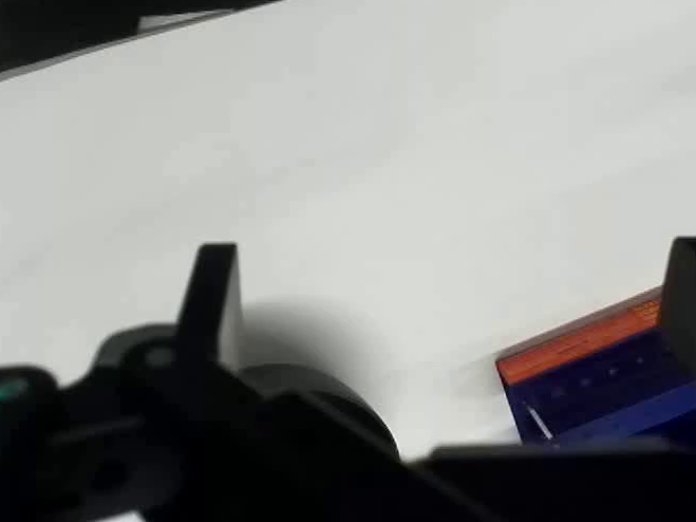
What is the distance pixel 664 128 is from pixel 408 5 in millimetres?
212

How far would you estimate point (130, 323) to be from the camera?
0.514 meters

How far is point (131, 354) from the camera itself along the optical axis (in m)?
0.112

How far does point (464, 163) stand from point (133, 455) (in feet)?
1.431

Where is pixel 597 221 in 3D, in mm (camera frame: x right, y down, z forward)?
(182, -29, 567)

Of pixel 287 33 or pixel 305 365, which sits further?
pixel 305 365

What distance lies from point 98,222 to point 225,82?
116 mm

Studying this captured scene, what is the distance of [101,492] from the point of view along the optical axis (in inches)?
4.41

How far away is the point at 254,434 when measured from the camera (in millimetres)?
89

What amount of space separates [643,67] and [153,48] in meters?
0.321

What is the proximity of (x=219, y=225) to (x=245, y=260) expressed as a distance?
3.3 cm

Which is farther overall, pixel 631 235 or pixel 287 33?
pixel 631 235

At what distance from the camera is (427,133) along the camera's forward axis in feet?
1.665

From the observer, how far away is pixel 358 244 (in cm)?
53.5

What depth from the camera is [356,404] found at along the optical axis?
1.621ft

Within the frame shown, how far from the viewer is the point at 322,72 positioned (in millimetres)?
471

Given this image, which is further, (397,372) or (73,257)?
(397,372)

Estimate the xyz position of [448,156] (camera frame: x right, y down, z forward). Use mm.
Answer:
(67, -70, 519)

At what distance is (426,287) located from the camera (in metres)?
0.562

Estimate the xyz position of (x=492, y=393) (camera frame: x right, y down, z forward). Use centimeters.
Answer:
(11.4, 10.4, 61.3)

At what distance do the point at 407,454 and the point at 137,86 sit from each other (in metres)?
0.354
